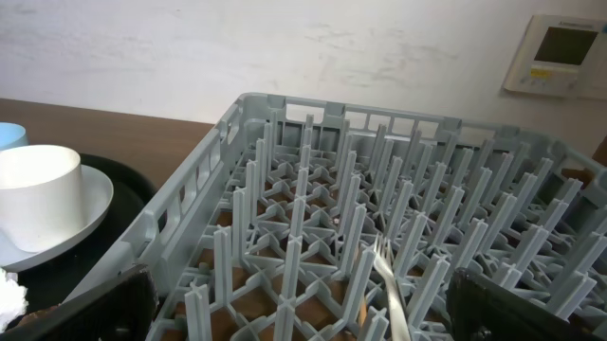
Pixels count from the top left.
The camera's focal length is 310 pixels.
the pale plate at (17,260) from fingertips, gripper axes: left 0.26 metres; down 0.12 metres; forward 0.15 metres
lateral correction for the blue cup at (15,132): left
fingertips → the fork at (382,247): 0.26 metres
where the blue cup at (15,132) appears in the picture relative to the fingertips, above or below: above
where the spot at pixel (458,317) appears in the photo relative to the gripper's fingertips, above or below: below
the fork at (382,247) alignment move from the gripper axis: right 0.09 metres; down 0.14 metres
